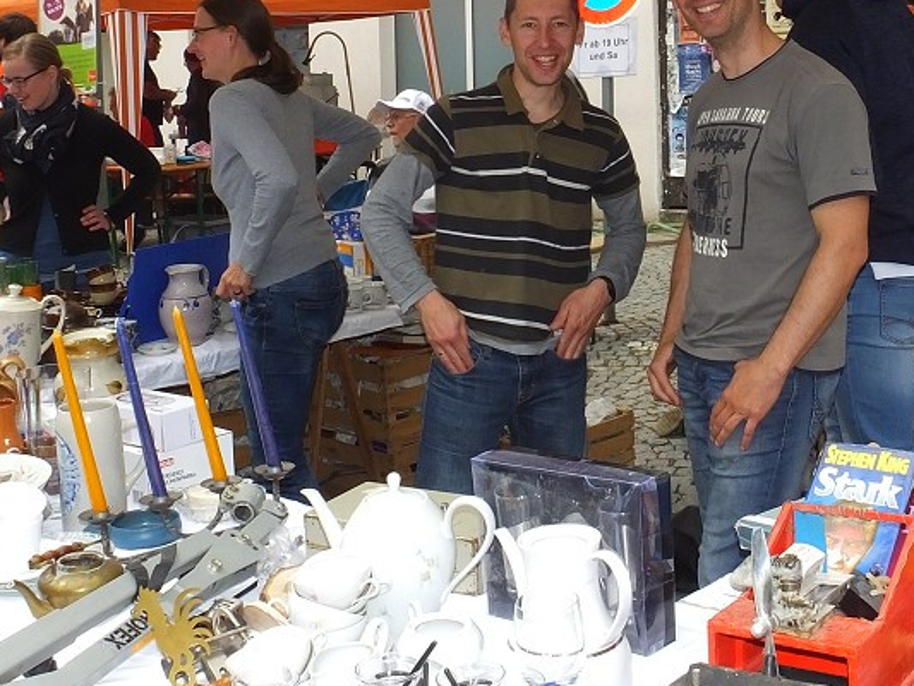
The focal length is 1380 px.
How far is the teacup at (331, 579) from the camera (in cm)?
182.4
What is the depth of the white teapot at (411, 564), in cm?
189.6
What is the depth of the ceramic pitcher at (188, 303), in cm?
403.1
